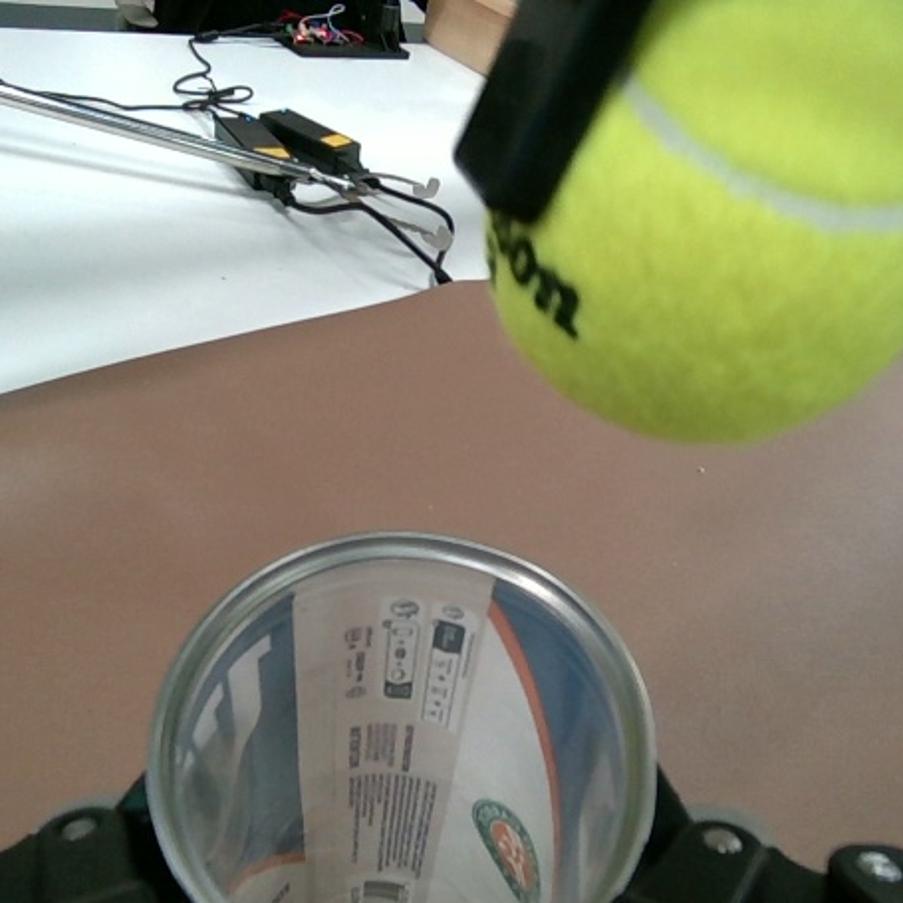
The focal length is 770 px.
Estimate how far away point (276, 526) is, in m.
0.411
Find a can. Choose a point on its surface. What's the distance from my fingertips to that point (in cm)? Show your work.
Where the fingertips would meet: pixel (414, 775), depth ≈ 16.4 cm
Can: pixel (401, 759), depth ≈ 17.3 cm
Ahead = object depth − fingertip depth = 17.3 − 16.4 = 0.9 cm
Right of the fingertips ≈ -0.3 cm
Down from the fingertips ≈ 0.0 cm
Distance = √(ahead² + right² + down²) = √(0.9² + (-0.3)² + 0.0²) = 0.9 cm
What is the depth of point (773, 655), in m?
0.425
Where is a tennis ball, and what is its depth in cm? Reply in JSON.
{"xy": [755, 227], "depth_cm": 10.3}
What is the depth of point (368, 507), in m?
0.438
